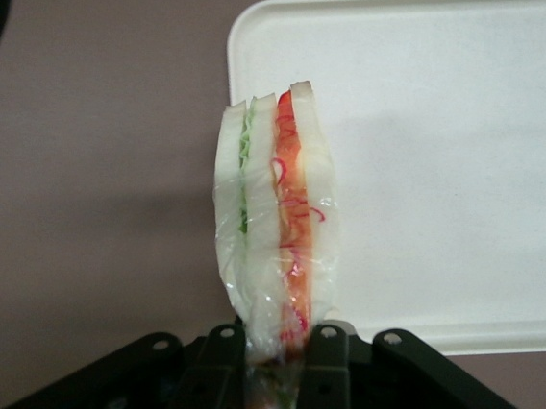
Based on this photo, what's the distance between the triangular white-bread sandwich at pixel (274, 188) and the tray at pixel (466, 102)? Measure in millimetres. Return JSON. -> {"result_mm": 194}
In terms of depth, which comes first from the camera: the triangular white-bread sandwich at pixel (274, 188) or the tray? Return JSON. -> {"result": "triangular white-bread sandwich"}
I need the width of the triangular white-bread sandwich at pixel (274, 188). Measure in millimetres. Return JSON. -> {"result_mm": 47}
